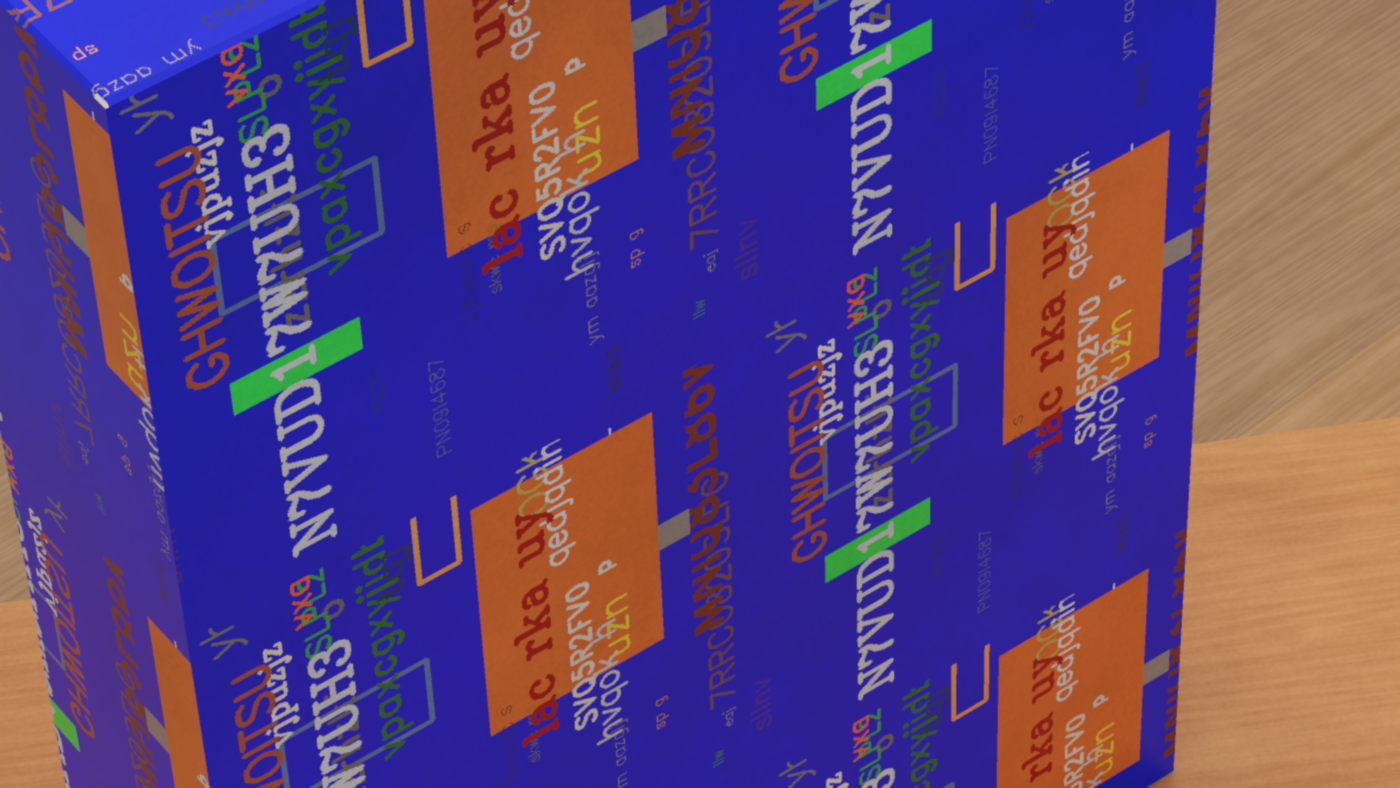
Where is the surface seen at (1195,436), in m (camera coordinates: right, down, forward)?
(0.232, 0.020, 2.336)

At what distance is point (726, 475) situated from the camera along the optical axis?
0.76 m

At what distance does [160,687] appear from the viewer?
723 millimetres

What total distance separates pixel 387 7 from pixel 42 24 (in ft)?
0.15

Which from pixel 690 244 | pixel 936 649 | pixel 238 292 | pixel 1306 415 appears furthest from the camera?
pixel 1306 415

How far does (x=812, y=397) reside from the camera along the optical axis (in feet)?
2.50

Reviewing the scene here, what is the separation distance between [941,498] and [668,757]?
6.0 cm

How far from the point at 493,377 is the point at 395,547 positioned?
0.03 metres

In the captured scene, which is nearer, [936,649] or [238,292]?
[238,292]

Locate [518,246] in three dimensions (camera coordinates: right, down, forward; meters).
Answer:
(-0.025, -0.021, 0.698)

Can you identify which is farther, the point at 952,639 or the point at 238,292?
the point at 952,639

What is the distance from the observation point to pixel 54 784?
90.2 centimetres

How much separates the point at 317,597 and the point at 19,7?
0.363 ft

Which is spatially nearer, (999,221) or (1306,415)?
(999,221)

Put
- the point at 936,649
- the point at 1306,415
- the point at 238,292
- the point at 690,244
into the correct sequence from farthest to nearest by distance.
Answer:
the point at 1306,415
the point at 936,649
the point at 690,244
the point at 238,292

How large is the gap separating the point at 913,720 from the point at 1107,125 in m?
0.12

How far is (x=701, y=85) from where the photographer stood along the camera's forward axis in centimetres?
70.2

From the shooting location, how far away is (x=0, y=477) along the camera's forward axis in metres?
2.34

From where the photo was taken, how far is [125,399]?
67.7 centimetres

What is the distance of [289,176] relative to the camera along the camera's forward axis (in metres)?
0.66

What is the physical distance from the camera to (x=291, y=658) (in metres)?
0.72

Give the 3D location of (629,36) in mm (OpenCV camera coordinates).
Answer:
(-10, -49, 687)

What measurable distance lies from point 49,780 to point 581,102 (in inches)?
10.30
